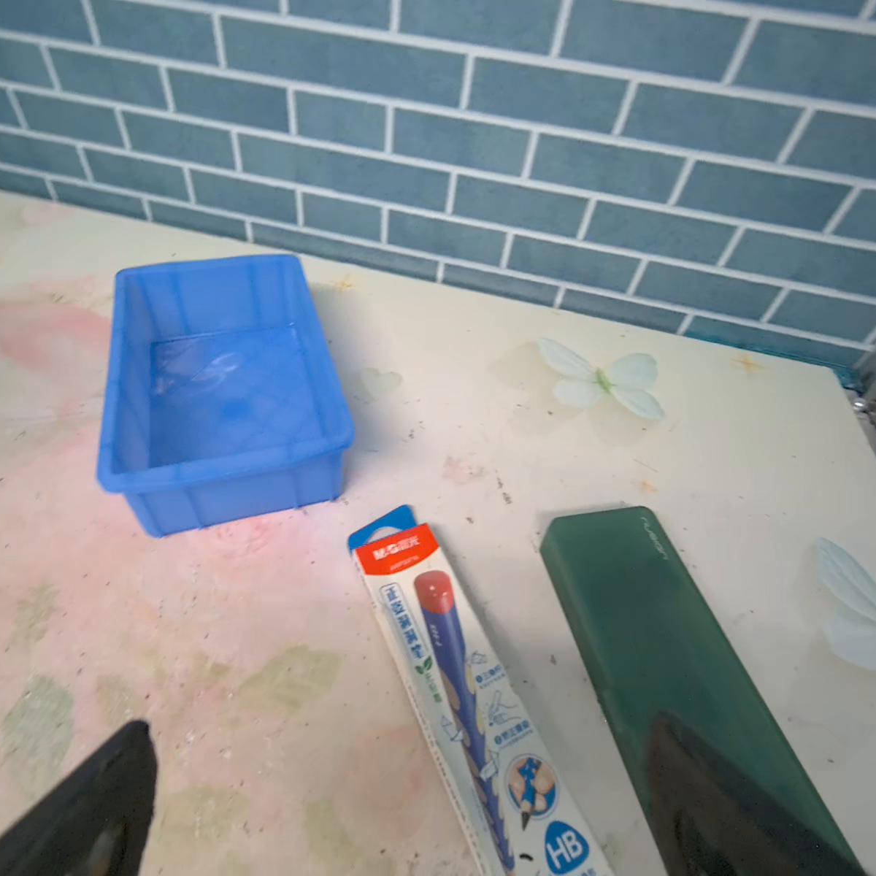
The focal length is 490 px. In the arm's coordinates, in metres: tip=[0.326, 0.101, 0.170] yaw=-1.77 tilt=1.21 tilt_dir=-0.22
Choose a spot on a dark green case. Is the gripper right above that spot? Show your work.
Dark green case: pixel (653, 646)
Where the gripper would land: (362, 848)
Error right in the image ~ 0.150 m
Error up in the image ~ 0.081 m
Image right, in the arm's axes = (cos(yaw), sin(yaw)) = (cos(-1.77), sin(-1.77)) = (-0.198, -0.980)
Image up, in the arm's axes = (-sin(yaw), cos(yaw)) = (0.980, -0.198)
Move = error right * image right + error up * image up = 0.150 * (-0.198, -0.980) + 0.081 * (0.980, -0.198) = (0.050, -0.163) m
Target = tip + move = (0.326, 0.101) + (0.050, -0.163) = (0.376, -0.062) m
Length of the move = sqrt(0.050**2 + (-0.163)**2) = 0.170 m
Lined up (within 0.02 m)? 0.170 >= 0.02, so no
